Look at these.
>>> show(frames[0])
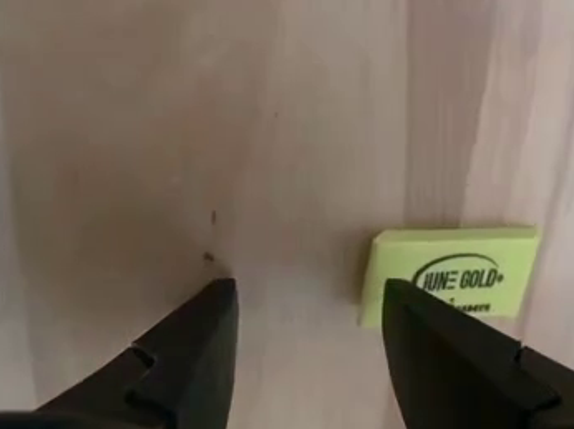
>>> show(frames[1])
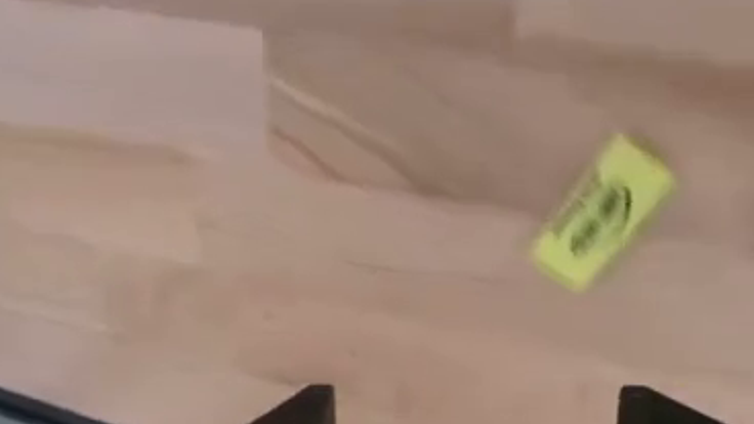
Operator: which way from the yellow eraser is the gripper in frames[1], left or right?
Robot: left
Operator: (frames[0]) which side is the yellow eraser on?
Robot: right
